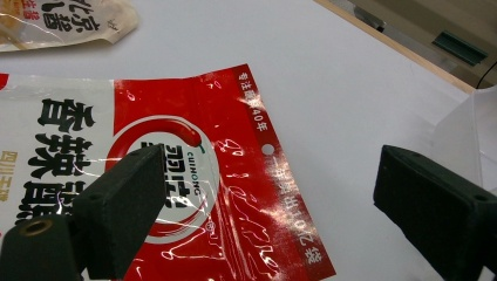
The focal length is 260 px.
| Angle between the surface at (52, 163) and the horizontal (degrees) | 12° |
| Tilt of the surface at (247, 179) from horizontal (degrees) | 14° |
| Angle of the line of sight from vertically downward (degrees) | 39° |
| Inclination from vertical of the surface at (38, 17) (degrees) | 75° |
